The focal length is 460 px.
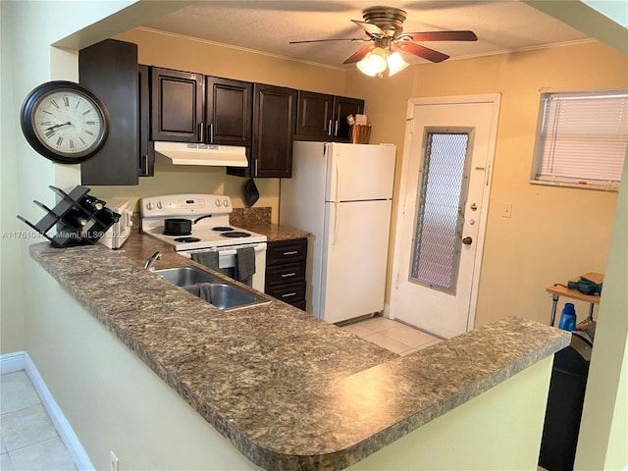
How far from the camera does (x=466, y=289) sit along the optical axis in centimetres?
402

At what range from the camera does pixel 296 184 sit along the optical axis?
4324 millimetres

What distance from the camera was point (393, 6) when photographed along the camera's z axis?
2697 millimetres

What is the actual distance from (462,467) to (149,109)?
3.01m

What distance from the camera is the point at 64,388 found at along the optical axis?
7.95ft

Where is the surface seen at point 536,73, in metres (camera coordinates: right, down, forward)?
(1.66, -1.21, 3.46)

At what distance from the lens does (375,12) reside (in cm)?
273

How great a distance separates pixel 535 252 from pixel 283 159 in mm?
2229

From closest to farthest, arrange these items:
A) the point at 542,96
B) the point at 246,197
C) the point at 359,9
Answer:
the point at 359,9, the point at 542,96, the point at 246,197

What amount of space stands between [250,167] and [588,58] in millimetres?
2621

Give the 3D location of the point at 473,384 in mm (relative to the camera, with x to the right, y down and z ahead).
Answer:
(395, 368, 1148)

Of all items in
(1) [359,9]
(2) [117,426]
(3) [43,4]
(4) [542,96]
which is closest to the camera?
(2) [117,426]

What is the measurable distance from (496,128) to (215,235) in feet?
7.91

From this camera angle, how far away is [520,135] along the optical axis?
3566 millimetres

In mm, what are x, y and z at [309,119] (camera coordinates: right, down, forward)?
(-41, -1074, 4285)

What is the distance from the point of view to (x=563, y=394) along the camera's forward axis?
2.36 m

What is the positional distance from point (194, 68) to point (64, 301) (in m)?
2.34

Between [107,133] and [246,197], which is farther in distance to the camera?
[246,197]

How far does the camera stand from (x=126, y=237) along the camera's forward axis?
3064 millimetres

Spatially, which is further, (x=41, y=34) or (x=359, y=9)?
(x=359, y=9)

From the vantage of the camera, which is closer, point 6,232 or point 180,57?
point 6,232

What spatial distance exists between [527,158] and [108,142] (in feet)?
9.64

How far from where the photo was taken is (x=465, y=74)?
3.89m
